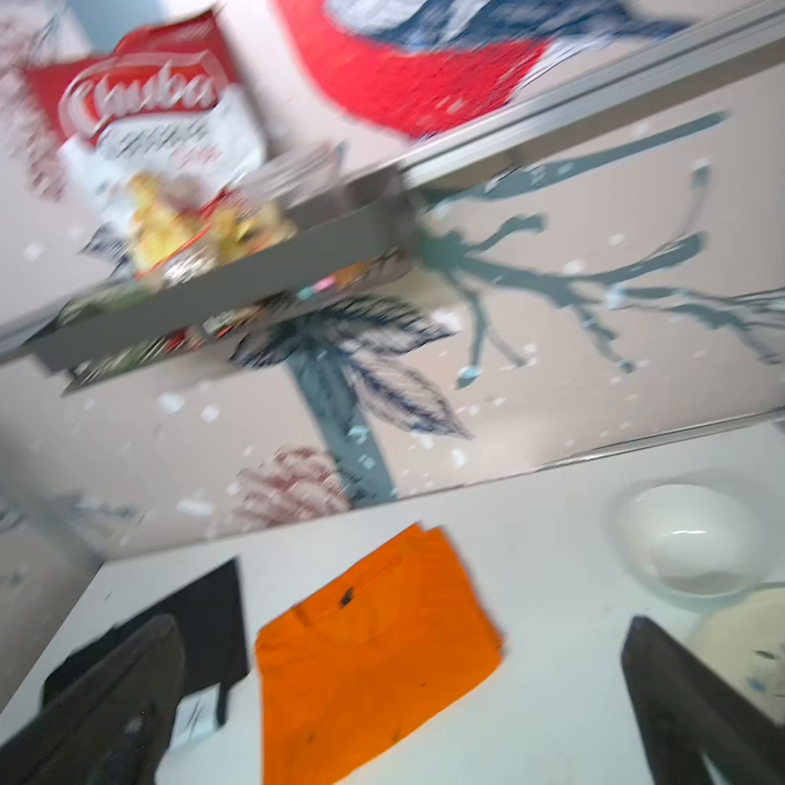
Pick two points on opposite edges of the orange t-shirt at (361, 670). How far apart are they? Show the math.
Real size ≈ 20.3 cm
Opposite edges: (310, 596), (406, 735)
Size in the image = √((406 - 310)² + (735 - 596)²) = 169 px
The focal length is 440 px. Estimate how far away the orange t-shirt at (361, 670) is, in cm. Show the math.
Distance = focal length · real size / size in the image = 440 · 20.3 / 169 = 52.9 cm
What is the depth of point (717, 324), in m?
0.53
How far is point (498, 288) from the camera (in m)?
0.54
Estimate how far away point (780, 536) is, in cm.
45.5
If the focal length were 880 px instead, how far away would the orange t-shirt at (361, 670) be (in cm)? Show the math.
Distance = focal length · real size / size in the image = 880 · 20.3 / 169 = 105.7 cm
